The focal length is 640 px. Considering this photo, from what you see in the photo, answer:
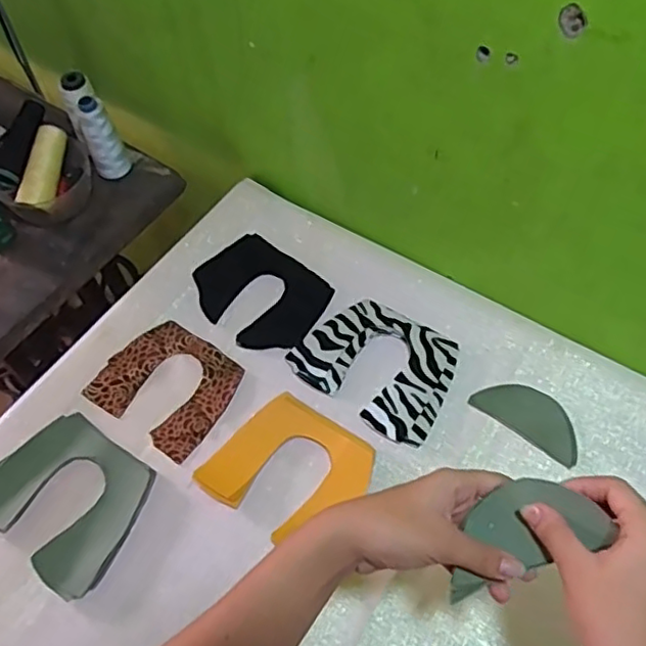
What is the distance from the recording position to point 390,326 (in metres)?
0.710

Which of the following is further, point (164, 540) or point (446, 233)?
point (446, 233)

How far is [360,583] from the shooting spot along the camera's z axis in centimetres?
57.9

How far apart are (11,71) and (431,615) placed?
109.7 cm

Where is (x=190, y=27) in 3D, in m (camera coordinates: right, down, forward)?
(-0.152, -0.339, 0.736)

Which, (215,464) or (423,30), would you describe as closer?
(423,30)

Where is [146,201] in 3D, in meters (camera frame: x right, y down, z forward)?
(-0.237, -0.163, 0.862)

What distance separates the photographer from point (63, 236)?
0.827 metres

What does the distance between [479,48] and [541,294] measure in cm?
27.6

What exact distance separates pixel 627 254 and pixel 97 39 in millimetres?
725

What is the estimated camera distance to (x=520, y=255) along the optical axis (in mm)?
657

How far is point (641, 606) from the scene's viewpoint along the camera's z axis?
1.094 feet

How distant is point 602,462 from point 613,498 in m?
0.270

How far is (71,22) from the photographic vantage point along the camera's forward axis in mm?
867

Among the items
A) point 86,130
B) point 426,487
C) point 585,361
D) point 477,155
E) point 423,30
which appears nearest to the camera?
point 426,487

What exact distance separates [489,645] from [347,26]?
560 mm

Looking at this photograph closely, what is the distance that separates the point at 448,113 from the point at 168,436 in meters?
0.421

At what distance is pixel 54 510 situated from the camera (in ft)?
2.038

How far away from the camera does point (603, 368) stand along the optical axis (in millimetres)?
675

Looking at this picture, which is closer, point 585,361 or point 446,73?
point 446,73

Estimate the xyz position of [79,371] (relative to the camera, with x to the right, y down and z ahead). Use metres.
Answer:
(-0.264, 0.053, 0.696)

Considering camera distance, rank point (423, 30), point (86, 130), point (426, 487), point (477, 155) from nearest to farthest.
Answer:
point (426, 487)
point (423, 30)
point (477, 155)
point (86, 130)

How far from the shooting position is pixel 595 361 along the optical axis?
68.0 centimetres
